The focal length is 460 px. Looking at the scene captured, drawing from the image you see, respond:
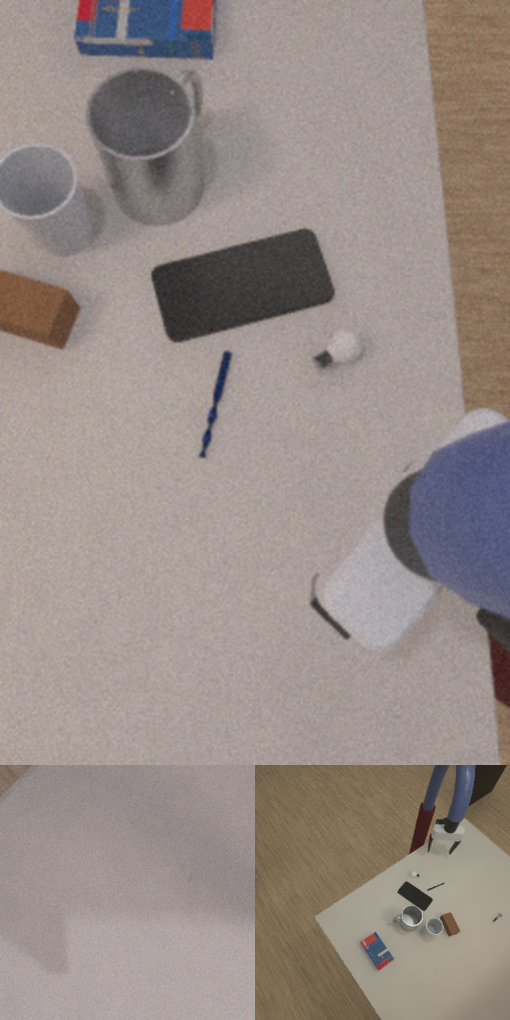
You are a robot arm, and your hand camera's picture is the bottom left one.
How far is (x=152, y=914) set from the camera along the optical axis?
0.534ft

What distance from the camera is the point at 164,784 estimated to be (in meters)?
0.152

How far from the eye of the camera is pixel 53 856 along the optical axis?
0.163 metres

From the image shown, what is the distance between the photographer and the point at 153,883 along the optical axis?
160 mm
